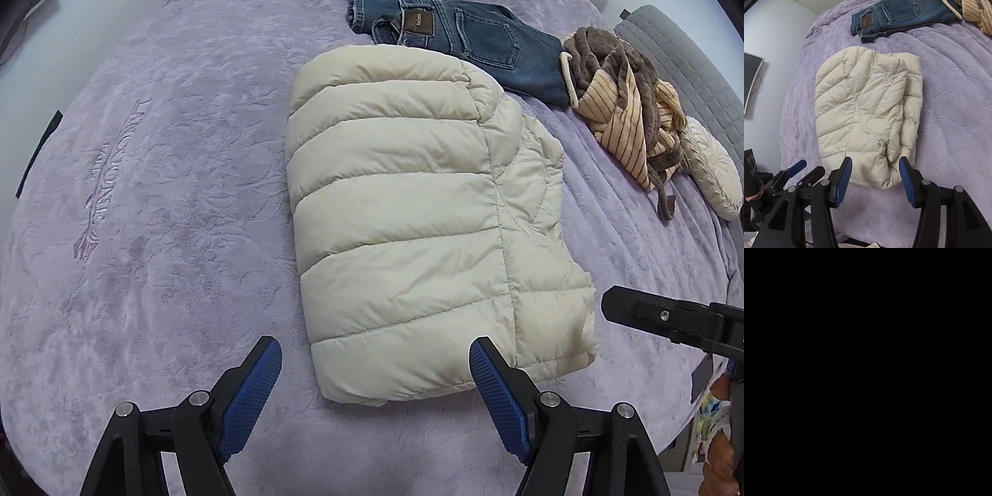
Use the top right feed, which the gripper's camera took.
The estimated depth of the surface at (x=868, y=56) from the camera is 0.18 m.
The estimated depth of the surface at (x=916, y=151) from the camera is 0.22 m.
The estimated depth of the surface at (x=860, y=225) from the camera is 0.23 m.
